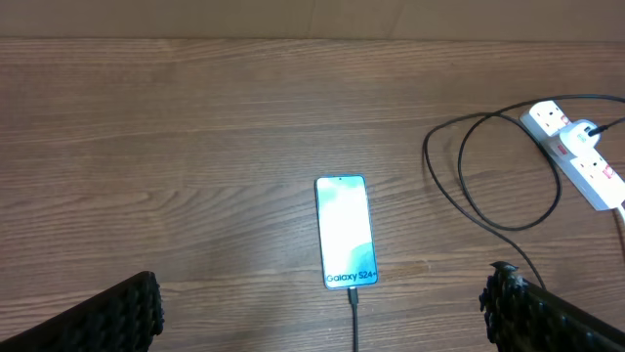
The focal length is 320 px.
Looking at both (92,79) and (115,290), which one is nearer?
(115,290)

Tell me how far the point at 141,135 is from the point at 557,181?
2.215 feet

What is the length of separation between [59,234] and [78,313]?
44.7 centimetres

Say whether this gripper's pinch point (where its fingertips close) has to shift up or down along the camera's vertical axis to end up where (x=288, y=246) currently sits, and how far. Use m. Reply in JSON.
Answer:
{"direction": "down", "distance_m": 0.064}

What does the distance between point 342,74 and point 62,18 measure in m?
0.423

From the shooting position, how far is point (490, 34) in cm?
59.0

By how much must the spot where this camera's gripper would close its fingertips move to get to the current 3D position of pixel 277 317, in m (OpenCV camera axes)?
(-0.046, 0.152, 0.322)

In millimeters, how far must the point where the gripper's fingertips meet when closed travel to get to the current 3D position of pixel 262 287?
355

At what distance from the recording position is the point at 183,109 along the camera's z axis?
18.84 inches

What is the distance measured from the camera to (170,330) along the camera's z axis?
15.57 inches

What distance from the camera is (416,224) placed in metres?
0.481

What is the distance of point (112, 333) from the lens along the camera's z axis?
71mm

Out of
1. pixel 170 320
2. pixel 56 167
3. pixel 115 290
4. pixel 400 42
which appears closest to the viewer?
pixel 115 290

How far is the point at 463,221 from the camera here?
19.43 inches

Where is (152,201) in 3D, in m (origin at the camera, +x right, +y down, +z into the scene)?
(-0.221, 0.035, 0.435)

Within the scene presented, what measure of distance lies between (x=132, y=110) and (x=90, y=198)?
138 mm

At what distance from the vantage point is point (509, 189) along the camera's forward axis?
1.709ft

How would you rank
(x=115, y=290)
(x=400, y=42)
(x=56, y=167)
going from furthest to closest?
(x=400, y=42), (x=56, y=167), (x=115, y=290)

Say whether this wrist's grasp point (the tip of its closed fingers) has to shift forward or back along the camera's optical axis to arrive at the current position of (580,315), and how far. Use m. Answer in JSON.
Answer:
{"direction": "back", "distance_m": 0.027}

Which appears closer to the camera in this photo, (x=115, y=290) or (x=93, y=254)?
(x=115, y=290)

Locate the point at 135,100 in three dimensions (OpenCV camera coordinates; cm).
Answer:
(-26.6, -11.4, 47.2)

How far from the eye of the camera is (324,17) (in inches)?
20.01

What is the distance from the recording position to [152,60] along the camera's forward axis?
49.4 centimetres

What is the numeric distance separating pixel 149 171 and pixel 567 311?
0.475 metres

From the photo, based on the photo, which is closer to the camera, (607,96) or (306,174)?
(306,174)

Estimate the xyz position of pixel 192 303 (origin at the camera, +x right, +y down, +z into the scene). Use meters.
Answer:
(-0.156, 0.164, 0.408)

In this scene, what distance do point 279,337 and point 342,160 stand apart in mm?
263
